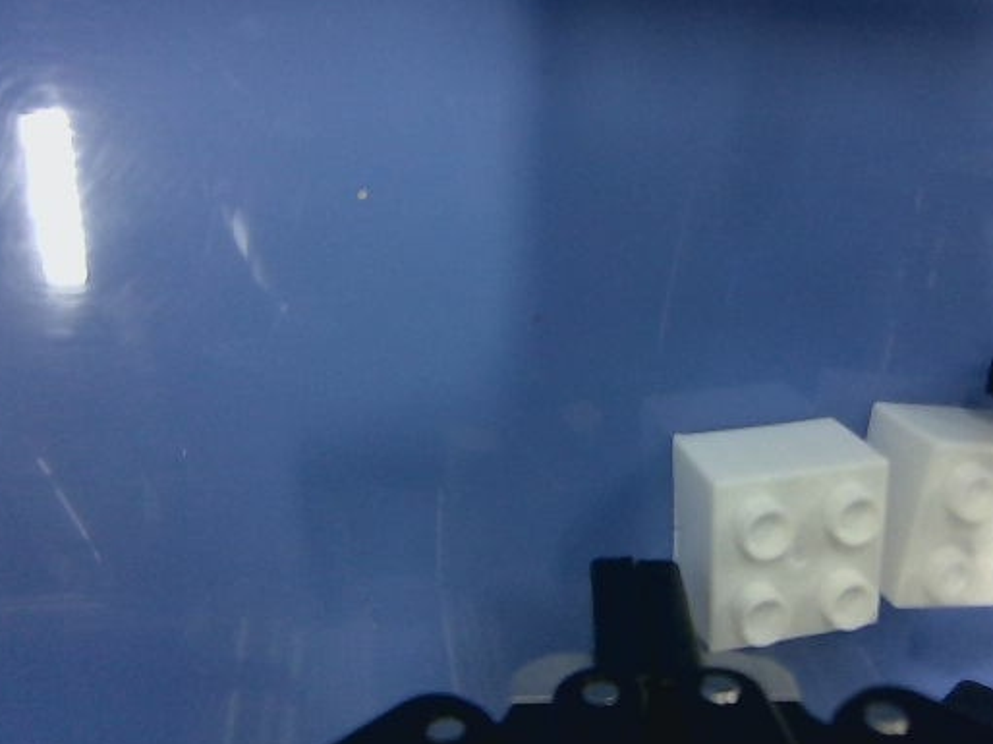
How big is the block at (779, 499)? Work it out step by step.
True size ≈ 3.6 cm
Edges: (772, 426), (793, 636)
Apparent size = √((793 - 772)² + (636 - 426)²) = 211 px
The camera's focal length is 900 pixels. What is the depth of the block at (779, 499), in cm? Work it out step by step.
Depth = focal length × true size / apparent size = 900 × 3.6 / 211 = 15.4 cm
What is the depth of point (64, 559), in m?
0.144
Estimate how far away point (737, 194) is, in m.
0.156
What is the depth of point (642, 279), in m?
0.156
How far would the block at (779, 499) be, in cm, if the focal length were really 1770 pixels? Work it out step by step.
Depth = focal length × true size / apparent size = 1770 × 3.6 / 211 = 30.2 cm
